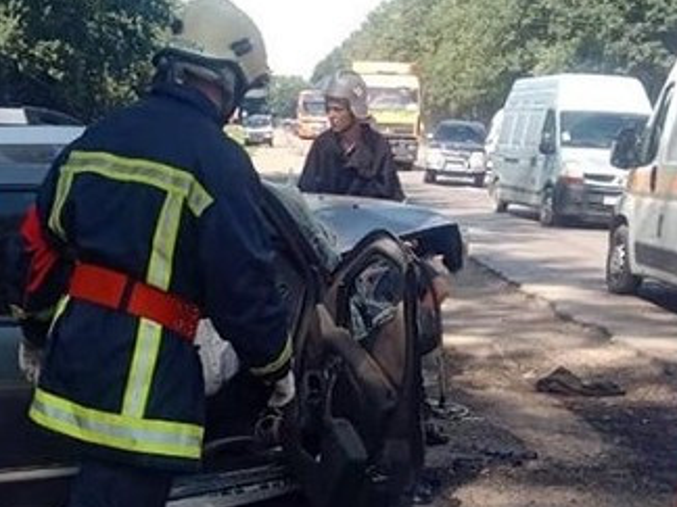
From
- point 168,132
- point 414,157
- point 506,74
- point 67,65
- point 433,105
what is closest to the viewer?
point 168,132

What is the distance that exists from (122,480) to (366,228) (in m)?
3.75

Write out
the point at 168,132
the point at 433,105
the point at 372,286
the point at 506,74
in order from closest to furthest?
the point at 168,132
the point at 372,286
the point at 506,74
the point at 433,105

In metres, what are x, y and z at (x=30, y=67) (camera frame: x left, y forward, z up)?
(7.40, 31.41, 4.48)

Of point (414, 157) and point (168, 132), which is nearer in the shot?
point (168, 132)

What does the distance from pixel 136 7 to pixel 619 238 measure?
2421 centimetres

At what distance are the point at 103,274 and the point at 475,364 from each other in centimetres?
610

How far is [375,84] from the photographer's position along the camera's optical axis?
3894cm

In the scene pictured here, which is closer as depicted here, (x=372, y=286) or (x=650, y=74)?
(x=372, y=286)

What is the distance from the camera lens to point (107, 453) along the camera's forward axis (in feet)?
10.4

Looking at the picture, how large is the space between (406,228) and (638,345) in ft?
11.3

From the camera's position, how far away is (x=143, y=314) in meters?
3.18

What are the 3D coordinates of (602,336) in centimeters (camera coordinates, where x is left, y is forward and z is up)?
(-201, 1032, -64)

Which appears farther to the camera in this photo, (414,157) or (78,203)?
(414,157)

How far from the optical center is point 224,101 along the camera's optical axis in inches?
134

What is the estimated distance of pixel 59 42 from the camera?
31979 millimetres

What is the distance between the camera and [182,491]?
4750mm

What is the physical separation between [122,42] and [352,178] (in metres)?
27.2

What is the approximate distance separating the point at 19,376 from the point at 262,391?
958 millimetres

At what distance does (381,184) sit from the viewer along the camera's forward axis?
8.02m

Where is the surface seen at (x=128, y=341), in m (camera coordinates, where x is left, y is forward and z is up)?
(0.51, 3.17, -0.21)

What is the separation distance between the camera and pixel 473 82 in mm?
59913

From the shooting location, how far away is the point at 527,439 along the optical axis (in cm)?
694
